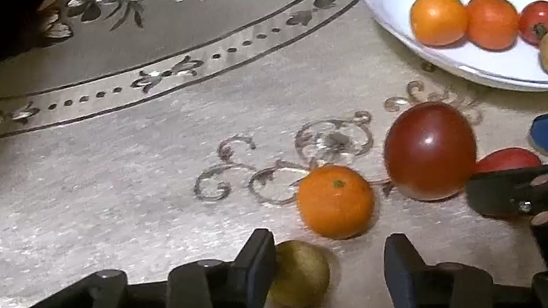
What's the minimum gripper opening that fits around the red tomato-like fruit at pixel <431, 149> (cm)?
Approximately 4.0 centimetres.
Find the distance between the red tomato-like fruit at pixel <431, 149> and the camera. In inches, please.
Approximately 7.2 inches.
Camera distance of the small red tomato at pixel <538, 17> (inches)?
Approximately 10.0 inches.
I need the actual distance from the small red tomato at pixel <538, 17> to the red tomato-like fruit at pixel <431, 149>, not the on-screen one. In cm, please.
Approximately 13.6 centimetres.
